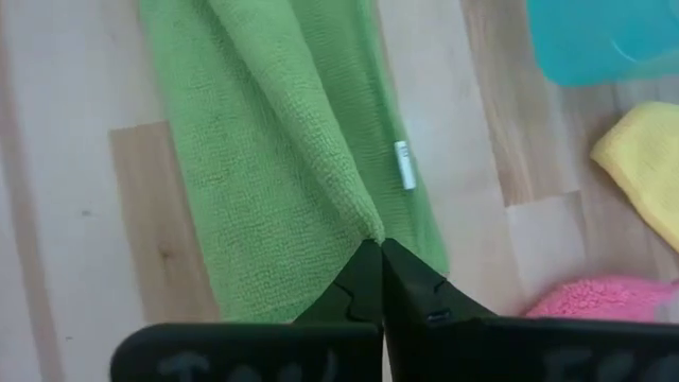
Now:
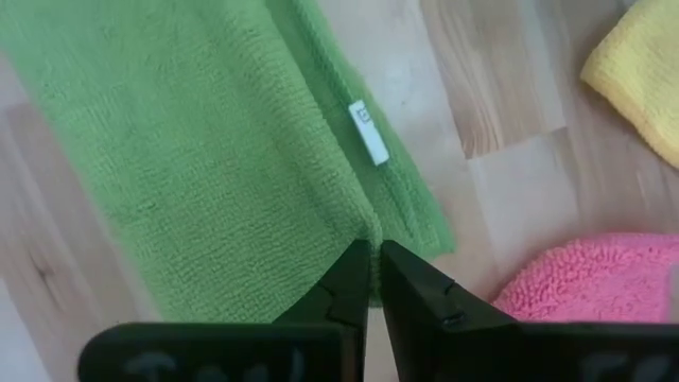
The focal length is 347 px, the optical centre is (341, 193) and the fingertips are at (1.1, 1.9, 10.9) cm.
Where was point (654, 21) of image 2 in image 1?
[644, 126]
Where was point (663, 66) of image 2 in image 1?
[650, 157]
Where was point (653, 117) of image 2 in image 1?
[641, 191]
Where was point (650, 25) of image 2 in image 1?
[642, 128]
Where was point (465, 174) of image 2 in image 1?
[503, 218]
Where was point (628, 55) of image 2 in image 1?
[625, 145]
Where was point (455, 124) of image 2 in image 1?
[499, 180]
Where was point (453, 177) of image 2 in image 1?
[494, 220]
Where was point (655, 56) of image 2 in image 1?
[644, 149]
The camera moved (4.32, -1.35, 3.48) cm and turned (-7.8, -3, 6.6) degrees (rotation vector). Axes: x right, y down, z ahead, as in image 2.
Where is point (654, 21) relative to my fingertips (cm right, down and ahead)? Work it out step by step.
In image 1: (644, 126)
Lens distortion: small, but the point shifts too little to triangulate reliably
Estimated depth ≈ 12.4 cm
Right of the camera = (x − centre x) × depth ÷ focal length = (654 − 341) × 12.4 ÷ 347 = 11.2 cm
Down from the camera = (y − centre y) × depth ÷ focal length = (21 − 193) × 12.4 ÷ 347 = -6.1 cm
From the fingertips = (right, down, depth) − fingertips = (11.2, -6.1, 12.4) − (1.1, 1.9, 10.9) = (10.1, -8.0, 1.5) cm
If I closed now, would that point be between the fingertips? no
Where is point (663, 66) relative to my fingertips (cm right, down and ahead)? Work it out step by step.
In image 1: (650, 157)
Lens distortion: small, but the point shifts too little to triangulate reliably
Estimated depth ≈ 12.8 cm
Right of the camera = (x − centre x) × depth ÷ focal length = (663 − 341) × 12.8 ÷ 347 = 11.9 cm
Down from the camera = (y − centre y) × depth ÷ focal length = (66 − 193) × 12.8 ÷ 347 = -4.7 cm
From the fingertips = (right, down, depth) − fingertips = (11.9, -4.7, 12.8) − (1.1, 1.9, 10.9) = (10.8, -6.6, 1.9) cm
If I closed now, would that point be between the fingertips? no
